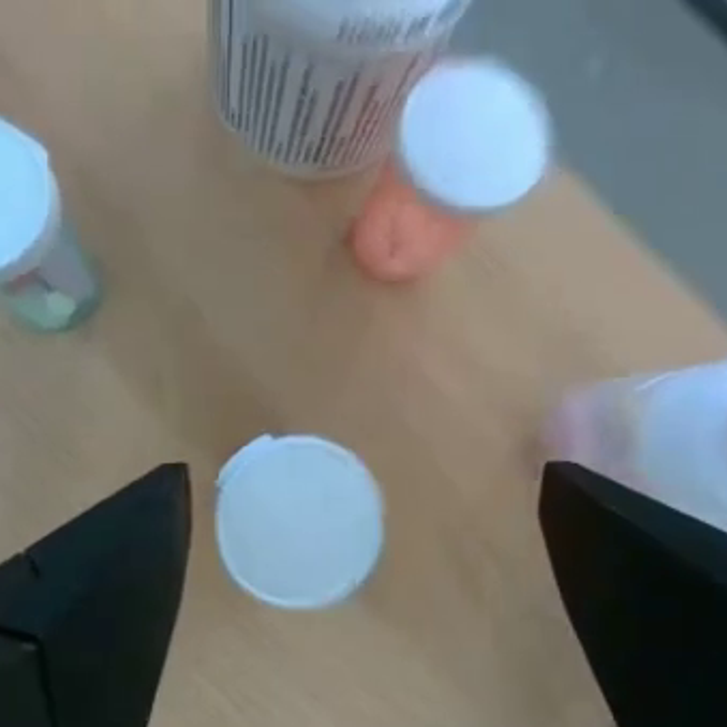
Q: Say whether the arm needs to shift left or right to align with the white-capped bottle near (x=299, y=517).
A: Left
